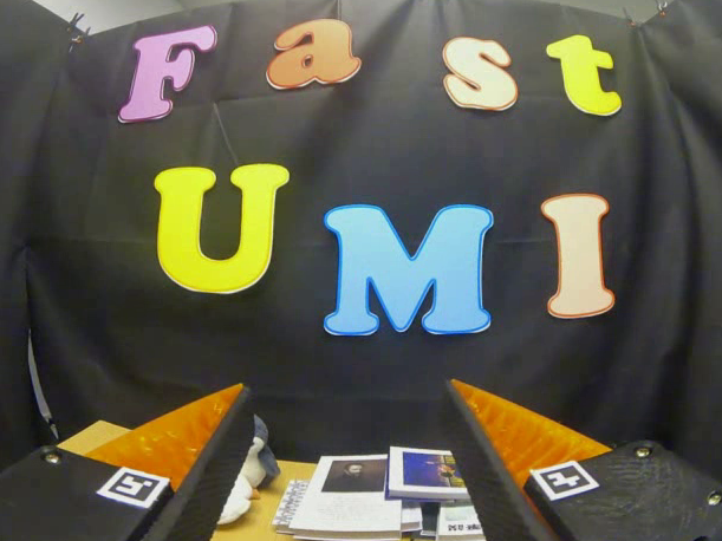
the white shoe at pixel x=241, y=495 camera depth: 0.52 m.
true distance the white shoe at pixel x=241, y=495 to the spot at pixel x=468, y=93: 1.03 m.
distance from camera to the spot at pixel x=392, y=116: 0.79 m.
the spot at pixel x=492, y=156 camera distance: 0.77 m.
